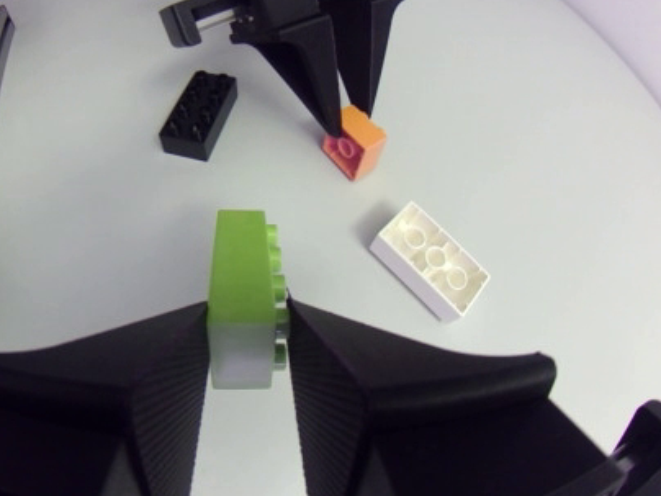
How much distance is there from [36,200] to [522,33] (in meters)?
0.53

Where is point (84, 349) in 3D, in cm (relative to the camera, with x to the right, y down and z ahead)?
(-4.5, 2.1, 5.8)

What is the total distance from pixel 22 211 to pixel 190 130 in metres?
0.13

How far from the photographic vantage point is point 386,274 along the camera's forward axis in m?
0.21

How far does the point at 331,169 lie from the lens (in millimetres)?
234

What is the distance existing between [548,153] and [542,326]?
15.3cm

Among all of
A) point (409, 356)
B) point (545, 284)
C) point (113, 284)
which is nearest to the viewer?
point (409, 356)

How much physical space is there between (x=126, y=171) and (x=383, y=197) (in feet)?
0.54

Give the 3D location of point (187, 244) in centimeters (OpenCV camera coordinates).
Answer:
(-8.0, -0.1, 19.9)

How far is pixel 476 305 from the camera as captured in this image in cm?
21.2

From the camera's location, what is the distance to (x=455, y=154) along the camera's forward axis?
257 millimetres

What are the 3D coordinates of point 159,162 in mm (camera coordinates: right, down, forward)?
(-108, -54, 216)

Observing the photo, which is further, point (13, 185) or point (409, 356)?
point (13, 185)

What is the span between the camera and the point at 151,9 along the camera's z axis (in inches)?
11.30

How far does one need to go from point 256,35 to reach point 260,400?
0.579 ft

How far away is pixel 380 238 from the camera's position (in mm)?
197

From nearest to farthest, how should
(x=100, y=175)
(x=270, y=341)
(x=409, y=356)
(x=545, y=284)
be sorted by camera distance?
(x=409, y=356) → (x=270, y=341) → (x=100, y=175) → (x=545, y=284)

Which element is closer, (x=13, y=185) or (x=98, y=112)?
(x=13, y=185)

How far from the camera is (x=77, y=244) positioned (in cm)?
18.5

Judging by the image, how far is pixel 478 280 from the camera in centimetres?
19.5

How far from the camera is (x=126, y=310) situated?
0.582 ft

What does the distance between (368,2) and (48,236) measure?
9.20 inches

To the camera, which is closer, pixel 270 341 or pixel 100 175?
pixel 270 341
